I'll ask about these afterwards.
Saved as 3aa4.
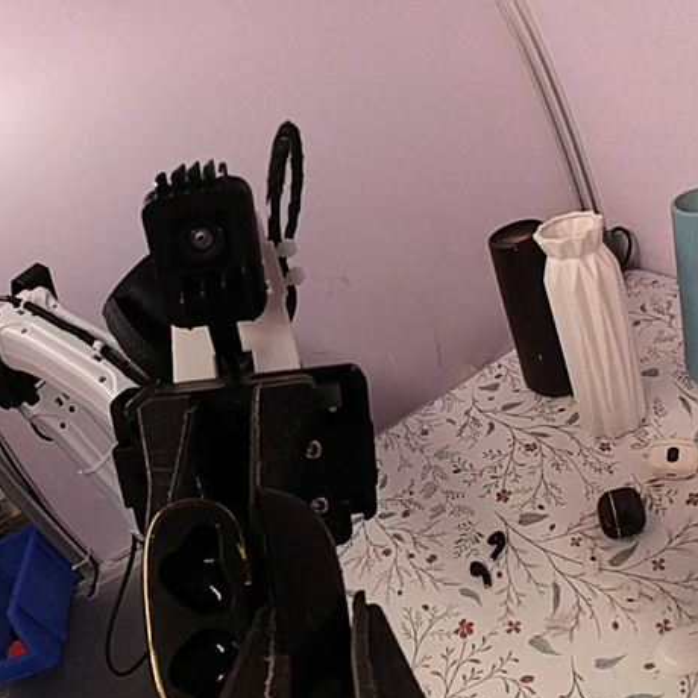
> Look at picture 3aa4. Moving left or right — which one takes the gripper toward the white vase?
right
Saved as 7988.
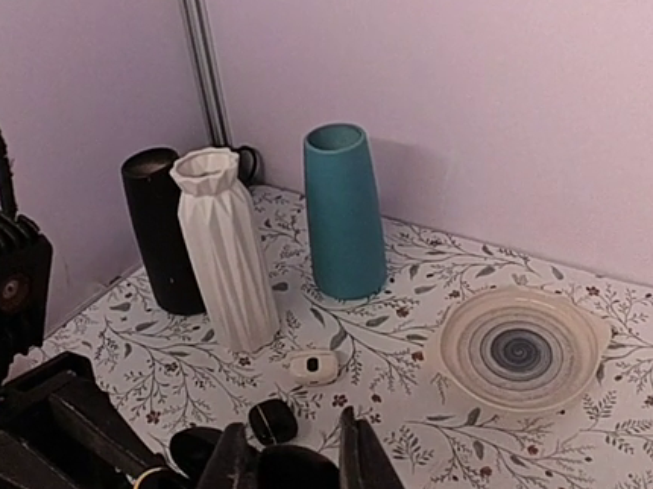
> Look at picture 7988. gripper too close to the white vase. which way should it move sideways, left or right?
right
